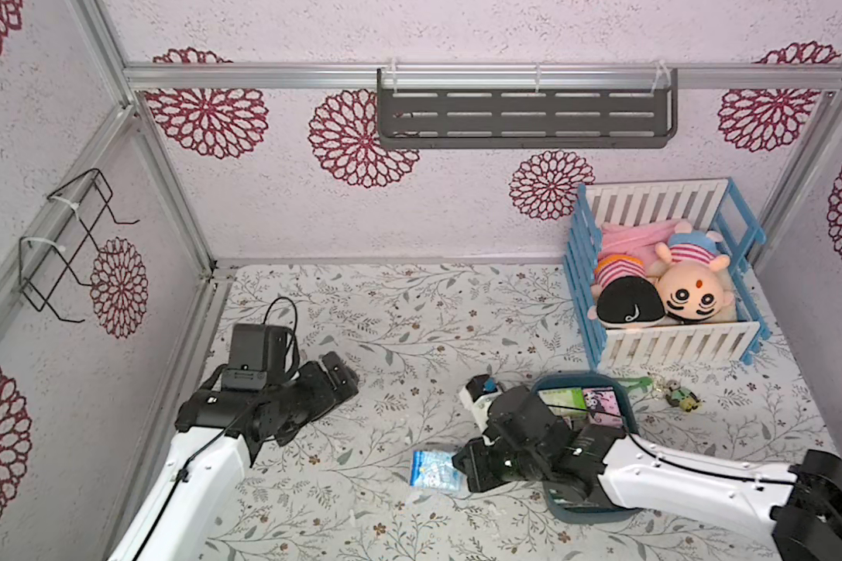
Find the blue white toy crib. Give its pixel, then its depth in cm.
(599, 203), 109.8 cm
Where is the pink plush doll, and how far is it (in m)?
(625, 297), 1.030 m
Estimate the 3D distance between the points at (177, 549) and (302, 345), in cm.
67.0
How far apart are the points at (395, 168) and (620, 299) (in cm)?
49.1
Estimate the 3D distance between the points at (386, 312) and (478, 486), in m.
0.504
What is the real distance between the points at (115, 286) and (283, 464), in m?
0.409
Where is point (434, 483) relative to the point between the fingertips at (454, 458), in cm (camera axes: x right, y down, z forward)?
-2.8, 3.5, -0.6
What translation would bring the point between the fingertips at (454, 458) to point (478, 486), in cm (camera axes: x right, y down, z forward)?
3.0, 0.9, -10.9
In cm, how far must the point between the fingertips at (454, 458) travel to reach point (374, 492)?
16.4
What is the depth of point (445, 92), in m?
0.954
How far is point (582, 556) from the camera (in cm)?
85.7
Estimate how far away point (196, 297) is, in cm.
124.8
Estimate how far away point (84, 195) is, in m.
0.829
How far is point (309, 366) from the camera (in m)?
0.738
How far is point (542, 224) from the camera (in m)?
1.234
